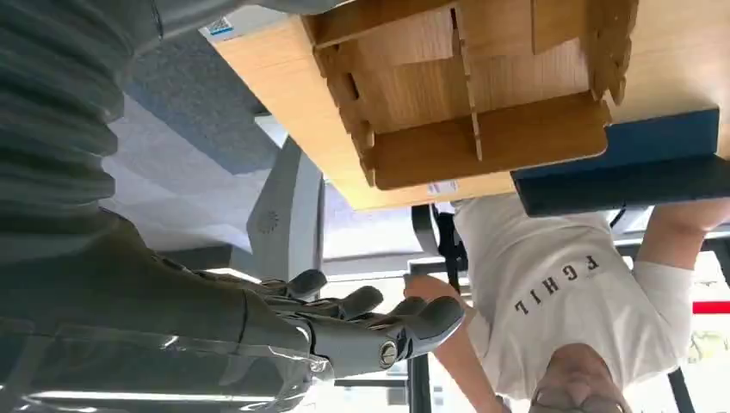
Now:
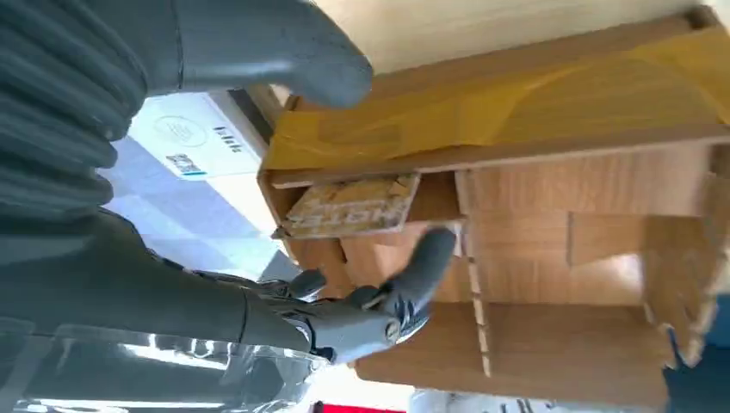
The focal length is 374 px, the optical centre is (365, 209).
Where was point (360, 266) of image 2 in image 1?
[370, 99]
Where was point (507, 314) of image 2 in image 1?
[491, 117]
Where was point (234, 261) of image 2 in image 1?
[219, 213]
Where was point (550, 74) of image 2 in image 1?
out of view
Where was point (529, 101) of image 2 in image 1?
out of view
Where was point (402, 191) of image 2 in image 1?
out of view
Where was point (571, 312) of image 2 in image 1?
[538, 107]
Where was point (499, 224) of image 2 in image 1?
[479, 25]
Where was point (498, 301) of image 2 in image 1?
[482, 111]
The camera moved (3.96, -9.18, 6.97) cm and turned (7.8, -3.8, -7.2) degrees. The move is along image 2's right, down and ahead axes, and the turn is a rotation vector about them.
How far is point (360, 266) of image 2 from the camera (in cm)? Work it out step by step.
Same point in image 1: (370, 99)
Lens distortion: small
Without the rotation = (370, 99) rotated by (-7.8, 3.8, 7.2) degrees = (405, 155)
Disparity in y = 155 − 266 = -111 px
Pixels from centre = 155 − 209 = -54 px
Depth = (focal length × move down − pixels from centre × move ahead) / disparity = (374 × (-9.18) − (-54) × 6.97) / (-111) = (-3433.32 − (-376.38)) / (-111) = -3056.94 / (-111) = 27.5 cm
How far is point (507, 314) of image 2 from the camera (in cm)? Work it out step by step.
Same point in image 1: (491, 117)
Lens distortion: small
Without the rotation = (491, 117) rotated by (-7.8, 3.8, 7.2) degrees = (524, 186)
Disparity in y = 186 − 314 = -128 px
Pixels from centre = 186 − 209 = -23 px
Depth = (focal length × move down − pixels from centre × move ahead) / disparity = (374 × (-9.18) − (-23) × 6.97) / (-128) = (-3433.32 − (-160.31)) / (-128) = -3273.01 / (-128) = 25.6 cm
